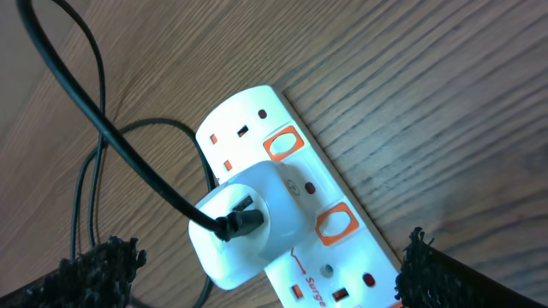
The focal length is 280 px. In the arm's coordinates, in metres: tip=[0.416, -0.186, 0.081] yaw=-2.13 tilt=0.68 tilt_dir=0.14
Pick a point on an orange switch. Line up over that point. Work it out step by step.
Orange switch: pixel (336, 224)
Spot straight below the gripper: (313, 231)
Gap right in the picture ≈ 0.005 m
Gap up in the picture ≈ 0.001 m
Picture right, in the arm's axes = (cos(yaw), sin(yaw)) = (cos(-2.13), sin(-2.13)) = (-0.531, -0.848)
Picture up, in the arm's axes = (-sin(yaw), cos(yaw)) = (0.848, -0.531)
Move = gap right × picture right + gap up × picture up = 0.005 × (-0.531, -0.848) + 0.001 × (0.848, -0.531) = (-0.002, -0.005) m
Goal = tip + move = (0.416, -0.186) + (-0.002, -0.005) = (0.414, -0.191) m
Length of the move = √((-0.002)² + (-0.005)²) = 0.005 m
Already lined up (within 0.02 m)? 0.005 < 0.02, so yes
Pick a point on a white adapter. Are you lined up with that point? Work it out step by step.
White adapter: pixel (287, 218)
Spot straight below the gripper: (313, 231)
Gap right in the picture ≈ -0.009 m
Gap up in the picture ≈ 0.007 m
Picture right, in the arm's axes = (cos(yaw), sin(yaw)) = (cos(-2.13), sin(-2.13)) = (-0.531, -0.848)
Picture up, in the arm's axes = (-sin(yaw), cos(yaw)) = (0.848, -0.531)
Move = gap right × picture right + gap up × picture up = -0.009 × (-0.531, -0.848) + 0.007 × (0.848, -0.531) = (0.011, 0.004) m
Goal = tip + move = (0.416, -0.186) + (0.011, 0.004) = (0.427, -0.182) m
Length of the move = √(0.011² + 0.004²) = 0.012 m
Lined up (within 0.02 m)? 0.012 < 0.02, so yes
